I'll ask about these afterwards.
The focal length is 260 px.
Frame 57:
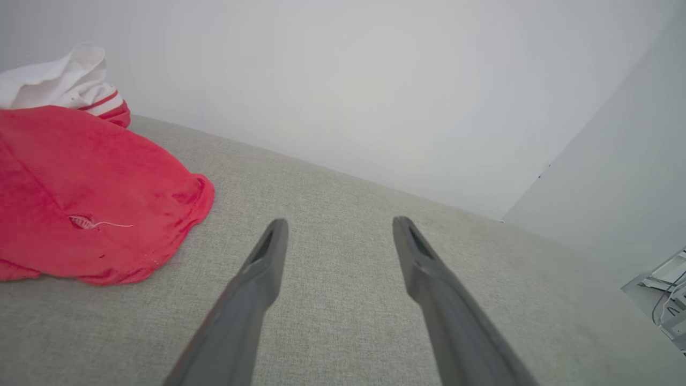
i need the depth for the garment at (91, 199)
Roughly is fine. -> About 20 cm
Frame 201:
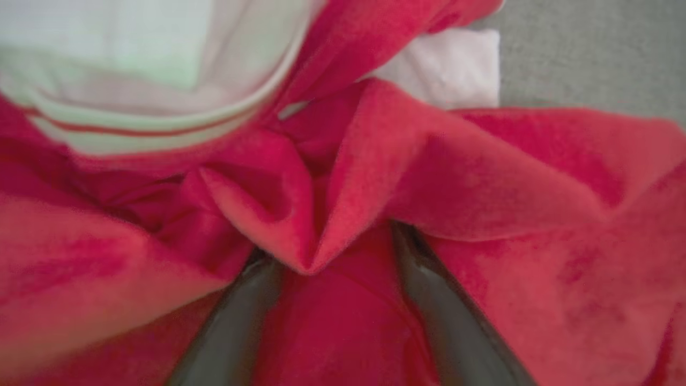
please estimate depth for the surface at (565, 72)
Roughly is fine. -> About 10 cm
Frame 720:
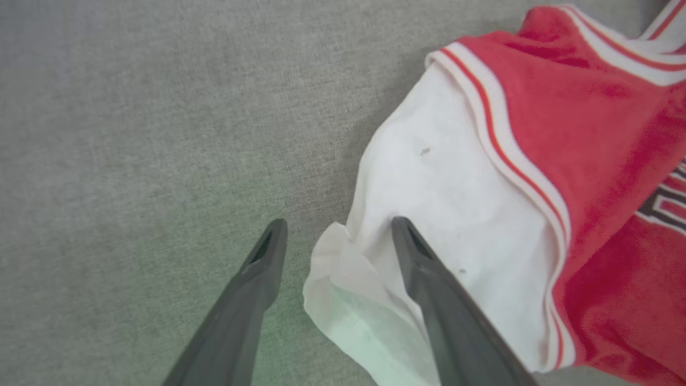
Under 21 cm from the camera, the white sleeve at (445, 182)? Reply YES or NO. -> YES
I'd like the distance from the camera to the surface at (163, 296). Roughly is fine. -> About 12 cm
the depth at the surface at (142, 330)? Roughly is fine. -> About 12 cm
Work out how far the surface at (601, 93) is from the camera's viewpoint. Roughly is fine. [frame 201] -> About 10 cm
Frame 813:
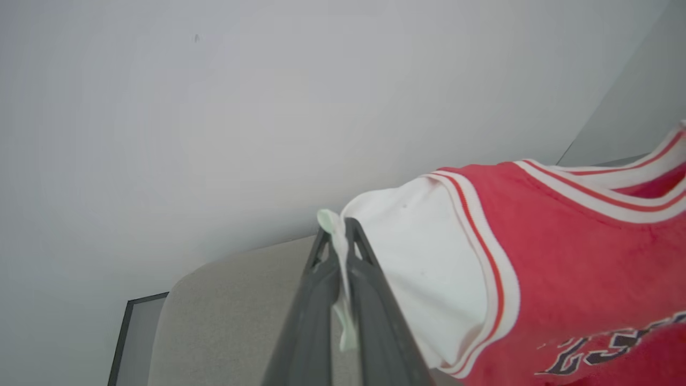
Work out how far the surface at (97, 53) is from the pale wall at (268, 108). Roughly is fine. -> About 23 cm
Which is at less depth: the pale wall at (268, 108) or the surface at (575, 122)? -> The pale wall at (268, 108)
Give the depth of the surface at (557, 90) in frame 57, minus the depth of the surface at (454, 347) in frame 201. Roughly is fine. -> 53 cm
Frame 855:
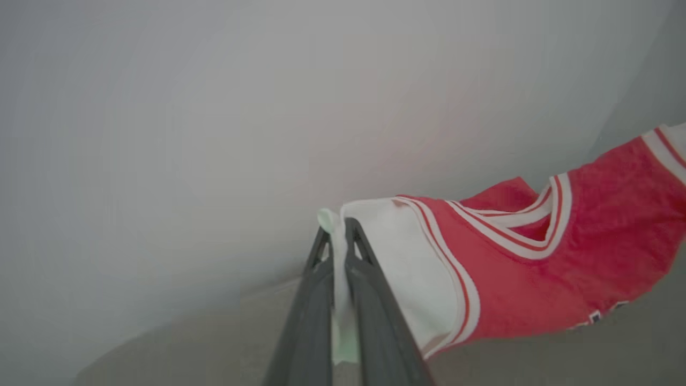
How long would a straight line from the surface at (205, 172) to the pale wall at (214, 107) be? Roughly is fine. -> About 9 cm
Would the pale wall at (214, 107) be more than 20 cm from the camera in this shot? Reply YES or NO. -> YES
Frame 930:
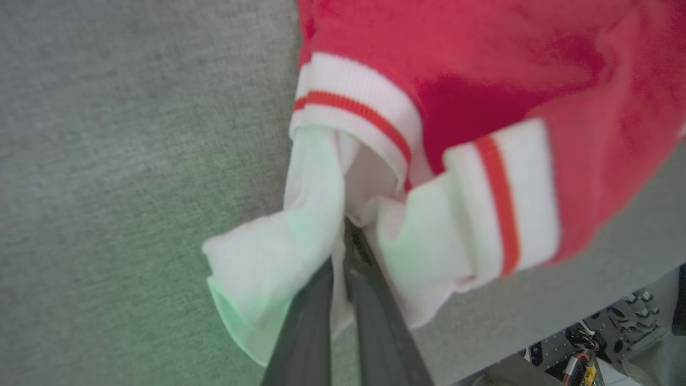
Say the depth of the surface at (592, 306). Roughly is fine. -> About 15 cm
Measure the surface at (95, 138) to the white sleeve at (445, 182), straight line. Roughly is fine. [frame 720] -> About 18 cm
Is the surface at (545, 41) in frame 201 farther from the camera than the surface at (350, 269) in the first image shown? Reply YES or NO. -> NO
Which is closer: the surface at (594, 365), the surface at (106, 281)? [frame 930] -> The surface at (106, 281)
